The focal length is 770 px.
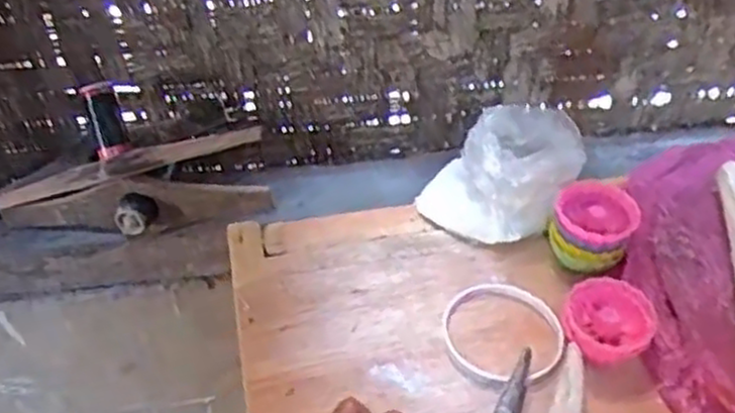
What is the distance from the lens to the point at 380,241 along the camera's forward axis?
0.67 m

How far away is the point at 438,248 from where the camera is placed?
2.177ft

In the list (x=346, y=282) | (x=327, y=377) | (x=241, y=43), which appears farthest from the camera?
(x=241, y=43)

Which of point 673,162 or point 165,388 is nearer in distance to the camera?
point 673,162

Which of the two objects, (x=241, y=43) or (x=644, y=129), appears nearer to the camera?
(x=241, y=43)

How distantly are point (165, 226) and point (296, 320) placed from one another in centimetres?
28.3

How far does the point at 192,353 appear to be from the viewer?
944 millimetres

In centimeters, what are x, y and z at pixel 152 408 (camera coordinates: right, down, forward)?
(-28.0, 26.3, 99.8)

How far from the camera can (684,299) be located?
0.60m

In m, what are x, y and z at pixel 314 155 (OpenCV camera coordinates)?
(-0.066, -0.064, 0.954)

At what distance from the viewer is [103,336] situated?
91.1 centimetres

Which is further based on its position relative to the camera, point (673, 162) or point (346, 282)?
point (673, 162)

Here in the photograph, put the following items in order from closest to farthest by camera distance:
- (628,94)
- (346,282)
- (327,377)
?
(327,377) → (346,282) → (628,94)

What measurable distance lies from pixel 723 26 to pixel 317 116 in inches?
18.42

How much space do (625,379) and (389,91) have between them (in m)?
0.44

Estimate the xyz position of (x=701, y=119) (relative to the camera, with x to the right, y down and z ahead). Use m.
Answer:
(0.410, -0.107, 0.970)

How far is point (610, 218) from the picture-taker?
60.9cm

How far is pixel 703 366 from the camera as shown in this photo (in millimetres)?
551

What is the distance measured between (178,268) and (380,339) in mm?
360

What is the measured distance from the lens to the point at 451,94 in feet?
2.99

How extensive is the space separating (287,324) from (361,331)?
0.196 feet

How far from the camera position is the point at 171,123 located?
2.872 feet

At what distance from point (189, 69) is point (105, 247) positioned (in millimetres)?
220
